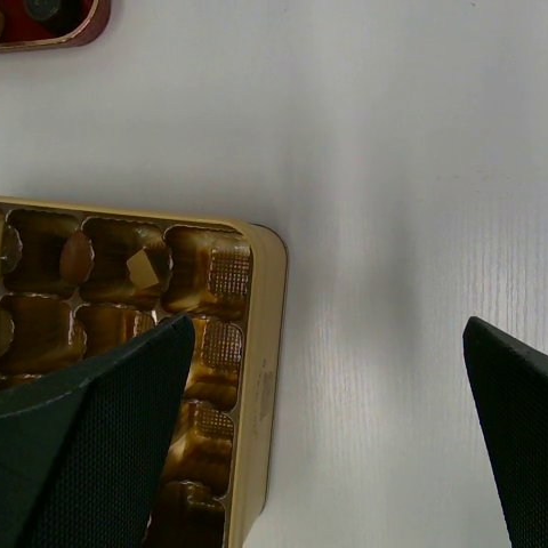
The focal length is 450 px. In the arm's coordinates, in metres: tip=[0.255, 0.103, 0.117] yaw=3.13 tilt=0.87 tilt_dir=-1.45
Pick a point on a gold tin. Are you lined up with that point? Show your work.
Gold tin: pixel (217, 271)
Spot straight below the gripper: (358, 303)
Offset right in the image ≈ -0.078 m
Offset up in the image ≈ 0.018 m
Image right, in the arm's axes = (cos(yaw), sin(yaw)) = (cos(3.13), sin(3.13)) = (-1.000, 0.012)
Image up, in the arm's axes = (-sin(yaw), cos(yaw)) = (-0.012, -1.000)
Move = offset right × image right + offset up × image up = -0.078 × (-1.000, 0.012) + 0.018 × (-0.012, -1.000) = (0.078, -0.019) m
Target = tip + move = (0.255, 0.103) + (0.078, -0.019) = (0.333, 0.084) m
Distance to move = √(0.078² + (-0.019)²) = 0.080 m
Lined up (within 0.02 m)? 0.080 ≥ 0.02, so no
